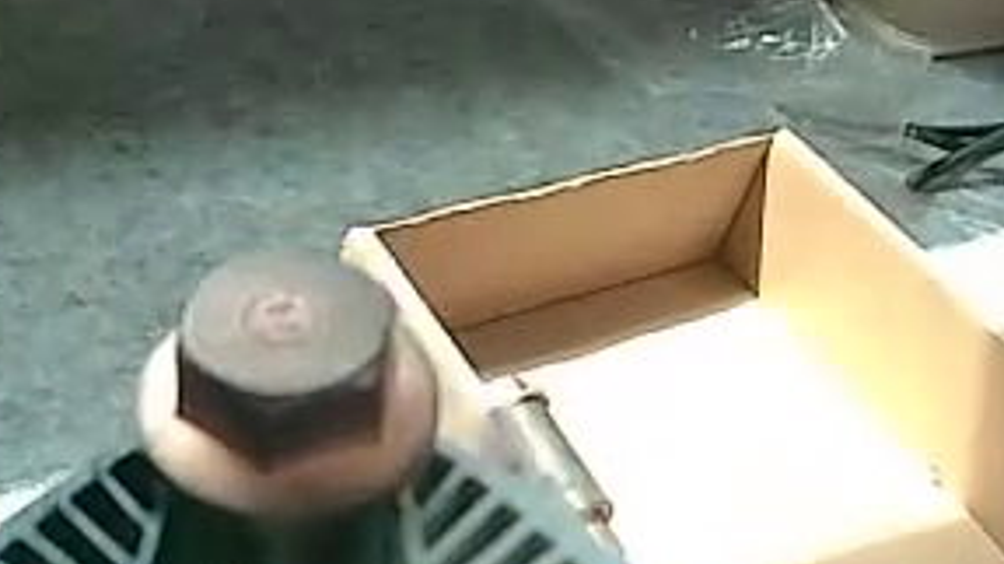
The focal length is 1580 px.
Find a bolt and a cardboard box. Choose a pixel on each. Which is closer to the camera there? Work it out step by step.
Bolt: pixel (288, 334), depth ≈ 11.5 cm
Cardboard box: pixel (841, 467), depth ≈ 42.9 cm
Comparison: 11.5 < 42.9
Closer to the camera: bolt
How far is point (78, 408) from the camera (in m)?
0.400
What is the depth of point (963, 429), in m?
0.420
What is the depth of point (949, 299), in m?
0.417
